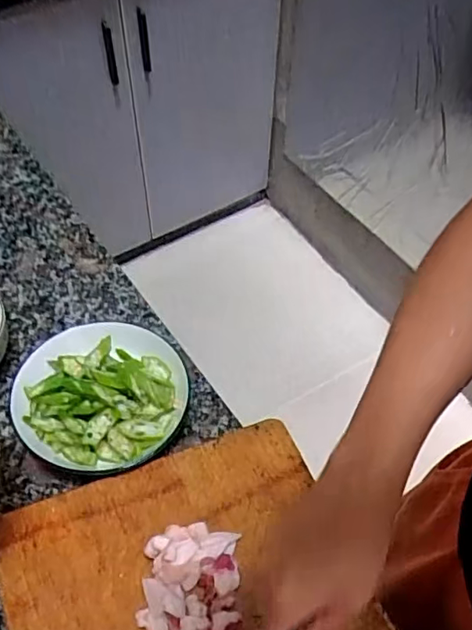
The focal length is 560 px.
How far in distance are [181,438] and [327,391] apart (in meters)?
0.896

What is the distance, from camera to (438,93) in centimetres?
123.6

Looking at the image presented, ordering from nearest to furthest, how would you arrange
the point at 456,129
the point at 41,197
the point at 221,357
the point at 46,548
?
the point at 46,548 < the point at 41,197 < the point at 456,129 < the point at 221,357

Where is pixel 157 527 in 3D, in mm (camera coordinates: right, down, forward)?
(-70, 190, 467)

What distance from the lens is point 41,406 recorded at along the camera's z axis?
53.8 centimetres

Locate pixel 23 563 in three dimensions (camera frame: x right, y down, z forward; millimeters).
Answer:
(-183, 213, 440)

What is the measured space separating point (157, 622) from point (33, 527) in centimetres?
14.5

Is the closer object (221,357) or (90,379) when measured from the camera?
(90,379)

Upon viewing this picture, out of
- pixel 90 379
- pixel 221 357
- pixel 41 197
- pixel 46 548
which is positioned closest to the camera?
pixel 46 548

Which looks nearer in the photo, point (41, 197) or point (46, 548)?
point (46, 548)

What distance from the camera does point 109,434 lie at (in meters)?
0.517

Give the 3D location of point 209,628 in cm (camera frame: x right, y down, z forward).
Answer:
(-2.0, 24.8, 39.8)

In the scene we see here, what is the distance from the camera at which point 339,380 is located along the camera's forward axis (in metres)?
1.412

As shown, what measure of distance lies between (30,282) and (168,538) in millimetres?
379

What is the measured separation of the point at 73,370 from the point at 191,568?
9.13 inches

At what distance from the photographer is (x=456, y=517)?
43.4 centimetres

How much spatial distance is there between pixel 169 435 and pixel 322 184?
1.274m

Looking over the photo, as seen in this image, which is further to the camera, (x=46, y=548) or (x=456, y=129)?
(x=456, y=129)

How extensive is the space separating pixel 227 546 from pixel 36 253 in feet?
1.466

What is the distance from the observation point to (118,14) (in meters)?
1.336

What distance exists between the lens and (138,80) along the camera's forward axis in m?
1.528

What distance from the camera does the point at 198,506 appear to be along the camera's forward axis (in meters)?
0.484

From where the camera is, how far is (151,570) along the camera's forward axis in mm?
438
